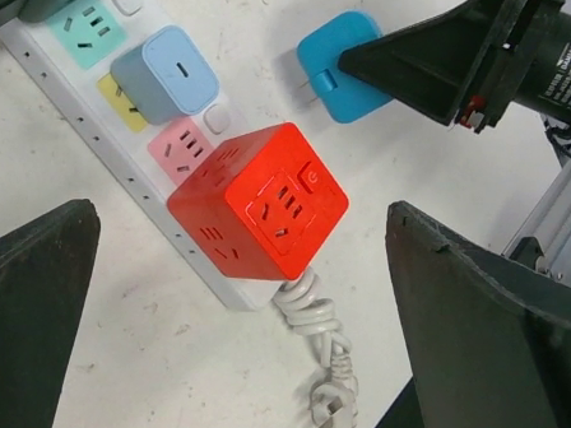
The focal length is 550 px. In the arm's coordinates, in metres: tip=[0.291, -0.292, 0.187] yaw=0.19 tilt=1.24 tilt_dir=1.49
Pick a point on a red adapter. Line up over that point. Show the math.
Red adapter: pixel (259, 205)
Going straight down, the gripper lands at: (40, 247)
Gap right in the picture ≈ 0.072 m
Gap up in the picture ≈ 0.019 m
Picture right, in the arm's axes = (cos(yaw), sin(yaw)) = (cos(0.19), sin(0.19)) = (0.982, 0.189)
Picture up, in the arm's axes = (-sin(yaw), cos(yaw)) = (-0.189, 0.982)
Move = gap right × picture right + gap up × picture up = 0.072 × (0.982, 0.189) + 0.019 × (-0.189, 0.982) = (0.067, 0.032) m
Target = tip + move = (0.291, -0.292) + (0.067, 0.032) = (0.358, -0.260) m
Distance to move = √(0.067² + 0.032²) = 0.074 m
Lined up already (within 0.02 m)? 0.074 ≥ 0.02, so no
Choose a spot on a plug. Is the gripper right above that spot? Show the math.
Plug: pixel (161, 71)
Going straight down, the gripper lands at: (40, 247)
Gap right in the picture ≈ 0.024 m
Gap up in the picture ≈ 0.079 m
Picture right, in the arm's axes = (cos(yaw), sin(yaw)) = (cos(0.19), sin(0.19)) = (0.982, 0.189)
Picture up, in the arm's axes = (-sin(yaw), cos(yaw)) = (-0.189, 0.982)
Move = gap right × picture right + gap up × picture up = 0.024 × (0.982, 0.189) + 0.079 × (-0.189, 0.982) = (0.009, 0.082) m
Target = tip + move = (0.291, -0.292) + (0.009, 0.082) = (0.300, -0.210) m
Distance to move = √(0.009² + 0.082²) = 0.082 m
Lined up (within 0.02 m)? 0.082 ≥ 0.02, so no
